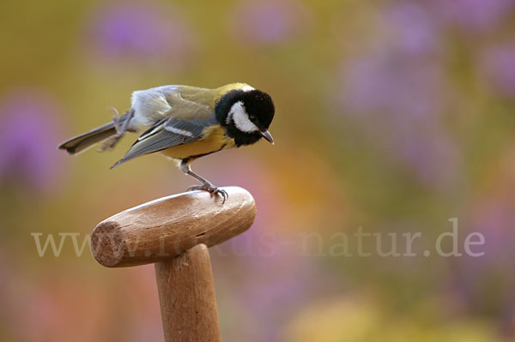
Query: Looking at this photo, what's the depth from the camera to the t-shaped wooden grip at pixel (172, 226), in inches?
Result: Estimated at 22.0 in.
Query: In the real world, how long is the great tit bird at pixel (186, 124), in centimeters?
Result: Approximately 14.0 cm.
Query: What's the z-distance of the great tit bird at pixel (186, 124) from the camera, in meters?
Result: About 0.640 m.
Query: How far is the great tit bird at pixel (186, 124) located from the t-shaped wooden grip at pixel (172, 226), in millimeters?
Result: Just about 102 mm.
